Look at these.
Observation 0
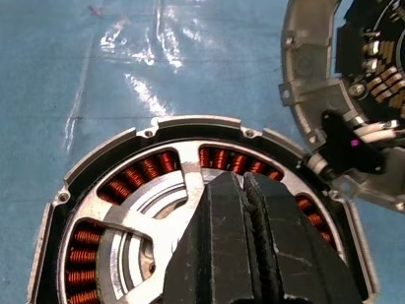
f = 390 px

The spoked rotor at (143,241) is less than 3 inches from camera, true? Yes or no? No.
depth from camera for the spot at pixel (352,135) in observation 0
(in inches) Around 4.5 inches.
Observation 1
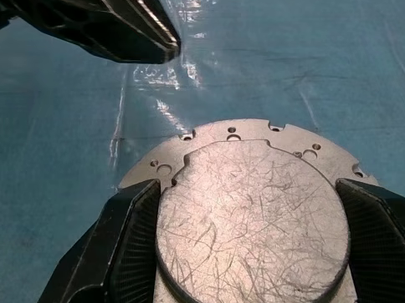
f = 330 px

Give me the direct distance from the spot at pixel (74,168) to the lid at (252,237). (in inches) Around 4.1 inches.
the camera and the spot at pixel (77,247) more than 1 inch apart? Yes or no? Yes.
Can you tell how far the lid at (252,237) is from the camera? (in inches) Around 3.3 inches.
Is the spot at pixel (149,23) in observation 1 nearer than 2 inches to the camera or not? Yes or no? No.
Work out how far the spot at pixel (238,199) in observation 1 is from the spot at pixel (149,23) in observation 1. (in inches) Around 2.1 inches.
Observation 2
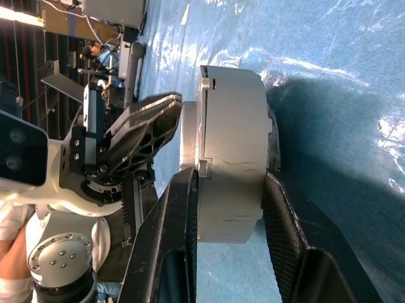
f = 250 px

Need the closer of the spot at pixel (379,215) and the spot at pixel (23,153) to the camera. The spot at pixel (379,215).
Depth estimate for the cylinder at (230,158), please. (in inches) Around 3.5 inches.
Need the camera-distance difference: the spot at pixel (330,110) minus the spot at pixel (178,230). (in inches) Around 1.3 inches.
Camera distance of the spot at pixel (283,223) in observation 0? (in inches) Around 2.9 inches.
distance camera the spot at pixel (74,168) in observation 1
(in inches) Around 6.1 inches.
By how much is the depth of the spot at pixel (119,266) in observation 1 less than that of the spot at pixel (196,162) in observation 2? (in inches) 1.3 inches.
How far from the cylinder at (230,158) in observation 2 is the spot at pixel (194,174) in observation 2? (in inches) Around 0.6 inches.
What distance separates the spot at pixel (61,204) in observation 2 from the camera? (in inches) Around 6.6 inches.
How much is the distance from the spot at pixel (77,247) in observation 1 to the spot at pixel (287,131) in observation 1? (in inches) Around 3.1 inches.
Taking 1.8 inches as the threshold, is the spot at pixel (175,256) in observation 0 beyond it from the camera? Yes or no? Yes.
